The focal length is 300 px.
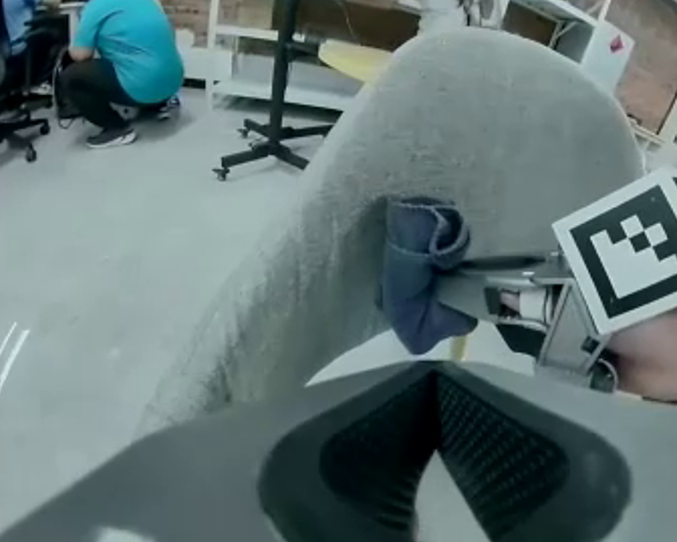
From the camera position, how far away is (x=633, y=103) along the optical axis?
209.8cm

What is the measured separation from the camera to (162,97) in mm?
1472

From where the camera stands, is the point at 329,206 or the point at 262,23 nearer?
the point at 329,206

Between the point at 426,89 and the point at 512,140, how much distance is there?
9.2cm

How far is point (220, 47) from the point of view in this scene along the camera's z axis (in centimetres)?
213.2

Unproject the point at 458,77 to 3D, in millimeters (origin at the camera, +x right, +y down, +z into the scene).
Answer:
(79, -136, 173)

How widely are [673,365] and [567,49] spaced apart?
312.6 cm

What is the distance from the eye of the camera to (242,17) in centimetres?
161.6

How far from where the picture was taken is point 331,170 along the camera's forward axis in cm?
17.5

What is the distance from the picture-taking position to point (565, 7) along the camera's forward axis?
126.9 centimetres

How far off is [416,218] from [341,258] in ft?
0.194

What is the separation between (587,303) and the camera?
11.7 centimetres

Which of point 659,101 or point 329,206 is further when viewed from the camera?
point 659,101

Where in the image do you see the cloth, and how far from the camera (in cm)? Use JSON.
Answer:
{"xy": [420, 273], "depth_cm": 22.3}

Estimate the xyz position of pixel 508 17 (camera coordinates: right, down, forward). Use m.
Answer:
(1.377, -2.223, 1.776)

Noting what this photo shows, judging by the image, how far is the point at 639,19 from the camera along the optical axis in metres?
1.441

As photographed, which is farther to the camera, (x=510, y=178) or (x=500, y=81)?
(x=510, y=178)

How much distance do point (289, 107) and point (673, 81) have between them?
4648 millimetres
